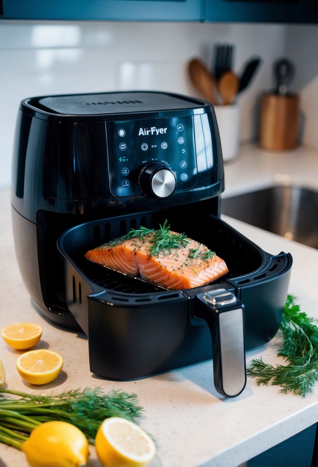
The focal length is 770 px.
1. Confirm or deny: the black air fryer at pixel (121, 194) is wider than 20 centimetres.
Yes
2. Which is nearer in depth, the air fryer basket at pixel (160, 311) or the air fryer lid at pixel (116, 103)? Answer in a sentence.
Of the air fryer basket at pixel (160, 311) and the air fryer lid at pixel (116, 103), the lower depth value goes to the air fryer basket.
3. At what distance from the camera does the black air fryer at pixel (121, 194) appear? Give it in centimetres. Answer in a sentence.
The depth of the black air fryer at pixel (121, 194) is 101.8 centimetres.
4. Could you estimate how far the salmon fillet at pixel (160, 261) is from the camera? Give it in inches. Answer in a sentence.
The distance from the camera to the salmon fillet at pixel (160, 261) is 39.5 inches.
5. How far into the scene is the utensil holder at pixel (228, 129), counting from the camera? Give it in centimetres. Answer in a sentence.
The utensil holder at pixel (228, 129) has a depth from the camera of 184.7 centimetres.
